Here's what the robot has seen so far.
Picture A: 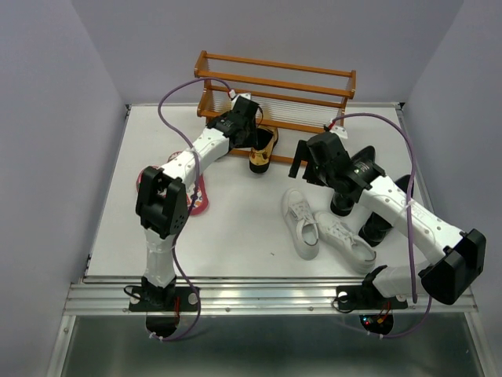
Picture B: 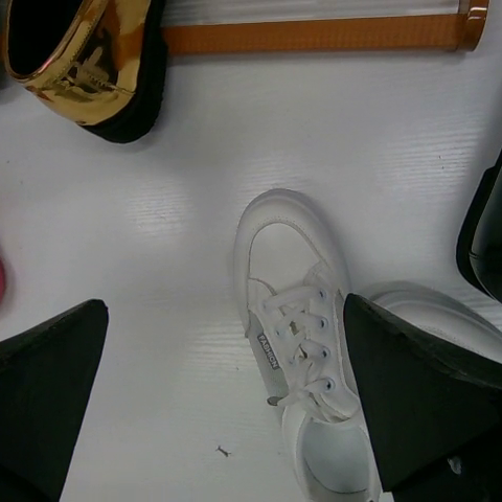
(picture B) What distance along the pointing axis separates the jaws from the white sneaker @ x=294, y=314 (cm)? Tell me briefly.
6.6 cm ahead.

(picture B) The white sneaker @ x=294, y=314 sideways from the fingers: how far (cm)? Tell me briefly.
Maybe 4.3 cm to the right.

